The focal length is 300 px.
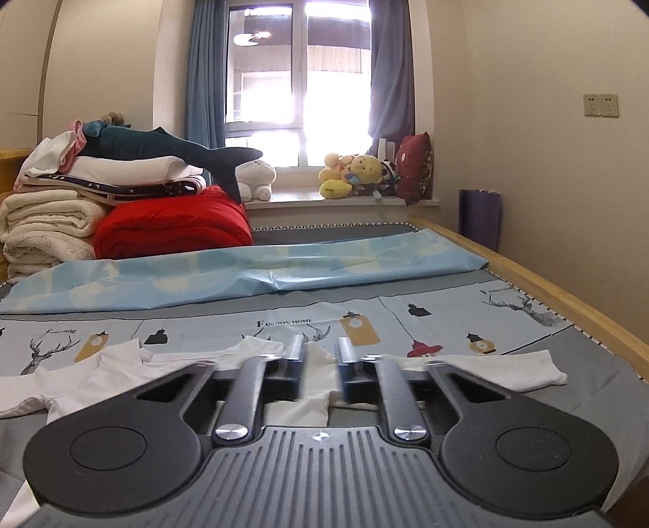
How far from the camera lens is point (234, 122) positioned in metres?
2.127

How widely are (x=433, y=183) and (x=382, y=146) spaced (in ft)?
1.757

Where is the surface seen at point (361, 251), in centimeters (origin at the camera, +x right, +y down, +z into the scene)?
(14.3, -7.2, 107.7)

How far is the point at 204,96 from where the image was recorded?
5.670 ft

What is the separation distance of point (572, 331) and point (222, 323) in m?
0.867

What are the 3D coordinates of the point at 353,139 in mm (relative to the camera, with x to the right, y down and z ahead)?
(256, -1050, 2247)

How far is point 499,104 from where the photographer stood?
3.857ft

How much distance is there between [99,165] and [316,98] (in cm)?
176.9

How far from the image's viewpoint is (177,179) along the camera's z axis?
101.1 centimetres

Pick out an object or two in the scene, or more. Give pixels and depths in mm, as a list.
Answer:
- red quilt (175,223): 901 mm
- wooden bed rail (547,293): 681 mm
- crumpled light-blue sheet (243,276): 847 mm
- shark plush (170,150): 1035 mm
- printed bed sheet (426,317): 694 mm
- small white garment (121,370): 486 mm

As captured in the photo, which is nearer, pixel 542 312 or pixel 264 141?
pixel 542 312

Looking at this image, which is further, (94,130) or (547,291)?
(94,130)

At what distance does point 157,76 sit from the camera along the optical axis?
118.5 centimetres

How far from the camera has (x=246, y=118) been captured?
2.182 m

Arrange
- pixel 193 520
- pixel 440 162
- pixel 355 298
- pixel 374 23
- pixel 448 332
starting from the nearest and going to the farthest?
pixel 193 520 → pixel 448 332 → pixel 355 298 → pixel 440 162 → pixel 374 23

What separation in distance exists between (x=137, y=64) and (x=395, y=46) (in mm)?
1778

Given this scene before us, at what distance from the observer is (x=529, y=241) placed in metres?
1.154

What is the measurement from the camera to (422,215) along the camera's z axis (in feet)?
5.246
